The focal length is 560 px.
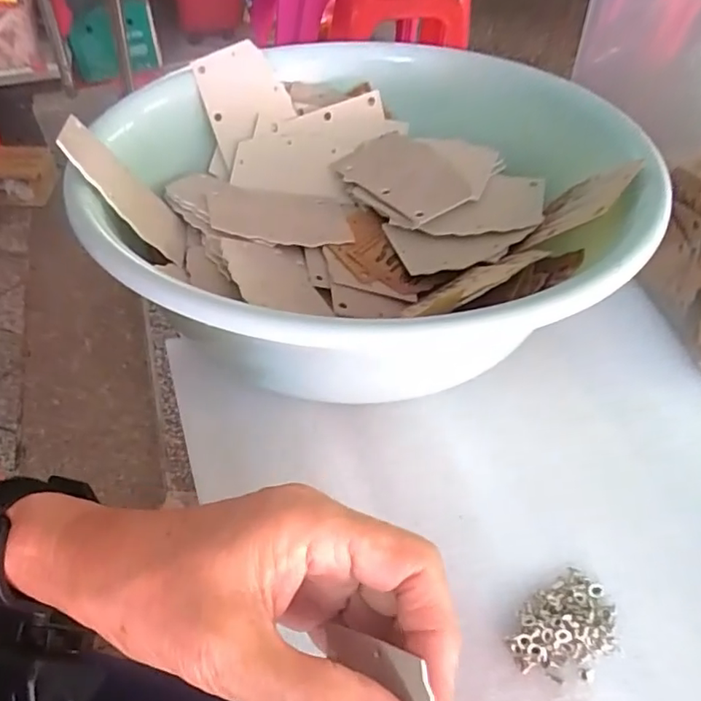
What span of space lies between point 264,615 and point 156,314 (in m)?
1.345

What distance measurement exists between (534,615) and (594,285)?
14.0 cm

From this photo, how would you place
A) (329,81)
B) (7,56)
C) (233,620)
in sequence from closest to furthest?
(233,620), (329,81), (7,56)

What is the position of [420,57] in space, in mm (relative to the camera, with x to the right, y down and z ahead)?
(42, -198, 432)

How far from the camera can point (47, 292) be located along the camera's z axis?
1.497 metres

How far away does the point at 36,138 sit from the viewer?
1790mm

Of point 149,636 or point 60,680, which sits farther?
point 60,680

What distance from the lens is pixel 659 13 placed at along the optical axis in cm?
49.1

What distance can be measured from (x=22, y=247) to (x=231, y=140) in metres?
1.448

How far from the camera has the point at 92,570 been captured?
164mm

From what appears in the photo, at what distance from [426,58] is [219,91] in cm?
14.4

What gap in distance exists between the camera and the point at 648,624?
0.840 ft

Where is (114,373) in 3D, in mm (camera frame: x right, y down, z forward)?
(-574, 57, 1294)

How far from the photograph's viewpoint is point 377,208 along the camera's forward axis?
37.1 centimetres

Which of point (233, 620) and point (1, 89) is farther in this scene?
point (1, 89)

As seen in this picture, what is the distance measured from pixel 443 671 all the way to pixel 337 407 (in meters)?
0.157

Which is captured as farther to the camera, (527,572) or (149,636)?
(527,572)

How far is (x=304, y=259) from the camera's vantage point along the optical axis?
339 mm

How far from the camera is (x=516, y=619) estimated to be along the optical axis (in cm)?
24.5

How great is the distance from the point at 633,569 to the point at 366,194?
255 mm

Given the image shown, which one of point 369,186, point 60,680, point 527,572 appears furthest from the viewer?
point 369,186

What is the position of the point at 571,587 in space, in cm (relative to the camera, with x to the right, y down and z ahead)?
(9.6, 10.7, 25.6)

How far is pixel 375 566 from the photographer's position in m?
0.167
